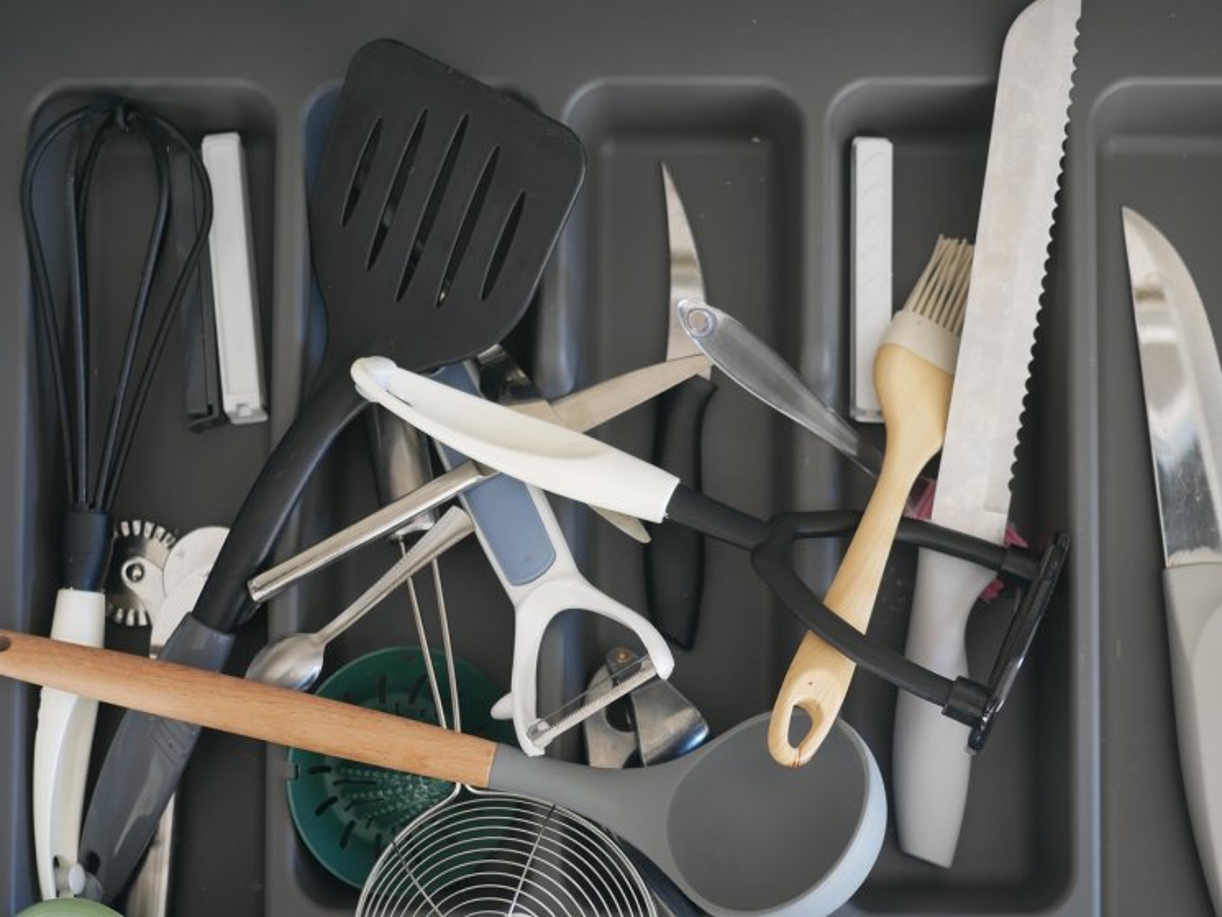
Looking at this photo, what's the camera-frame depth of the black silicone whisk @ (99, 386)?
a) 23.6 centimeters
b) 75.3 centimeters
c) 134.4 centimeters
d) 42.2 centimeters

b)

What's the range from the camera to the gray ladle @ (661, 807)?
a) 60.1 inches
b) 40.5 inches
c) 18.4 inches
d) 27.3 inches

d)

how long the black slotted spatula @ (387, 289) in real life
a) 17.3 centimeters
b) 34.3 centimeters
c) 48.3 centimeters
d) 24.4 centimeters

b)

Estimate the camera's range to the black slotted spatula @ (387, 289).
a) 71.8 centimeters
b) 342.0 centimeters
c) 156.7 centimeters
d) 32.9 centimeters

a)

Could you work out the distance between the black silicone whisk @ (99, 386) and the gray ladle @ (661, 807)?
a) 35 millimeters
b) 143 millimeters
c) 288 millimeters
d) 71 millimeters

c)

